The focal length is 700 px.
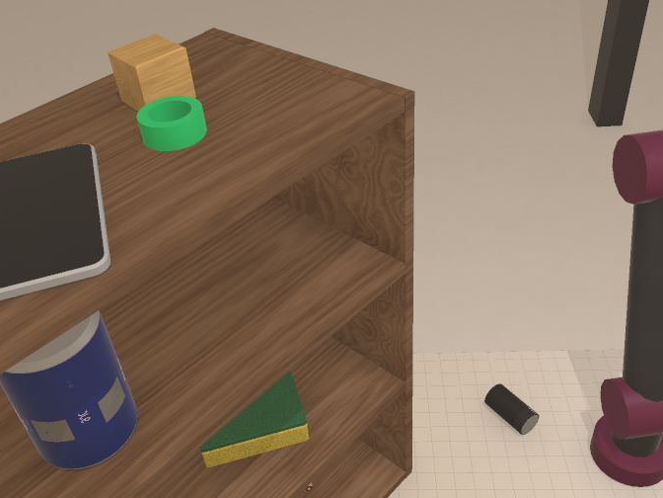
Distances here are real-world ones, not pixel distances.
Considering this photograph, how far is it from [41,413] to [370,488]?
48.2 cm

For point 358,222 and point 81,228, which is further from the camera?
point 358,222

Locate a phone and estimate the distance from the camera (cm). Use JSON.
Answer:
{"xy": [43, 223], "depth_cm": 41.8}

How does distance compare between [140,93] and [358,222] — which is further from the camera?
[358,222]

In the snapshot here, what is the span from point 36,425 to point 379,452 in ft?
1.636

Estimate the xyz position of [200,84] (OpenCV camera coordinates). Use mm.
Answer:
(-108, -136, 571)

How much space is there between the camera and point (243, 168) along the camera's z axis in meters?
0.465

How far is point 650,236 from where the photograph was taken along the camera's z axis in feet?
2.265

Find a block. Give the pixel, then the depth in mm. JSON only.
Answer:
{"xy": [151, 71], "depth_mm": 513}

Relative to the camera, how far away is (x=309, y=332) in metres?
0.571

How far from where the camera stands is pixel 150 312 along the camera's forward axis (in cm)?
60.2

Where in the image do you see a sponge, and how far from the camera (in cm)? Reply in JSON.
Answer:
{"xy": [260, 426], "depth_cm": 66.3}

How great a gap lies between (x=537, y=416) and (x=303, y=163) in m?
0.557

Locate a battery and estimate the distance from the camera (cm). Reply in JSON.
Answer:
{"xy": [511, 409], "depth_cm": 87.6}

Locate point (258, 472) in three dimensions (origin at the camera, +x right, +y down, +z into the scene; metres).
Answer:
(-0.069, 0.213, 0.660)

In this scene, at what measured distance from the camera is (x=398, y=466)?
0.843 metres

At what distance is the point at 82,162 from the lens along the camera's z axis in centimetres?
47.1

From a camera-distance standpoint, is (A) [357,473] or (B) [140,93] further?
(A) [357,473]

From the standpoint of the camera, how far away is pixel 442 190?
250.8 centimetres

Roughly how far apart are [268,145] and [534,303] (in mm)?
1688

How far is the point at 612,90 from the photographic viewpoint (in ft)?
8.733
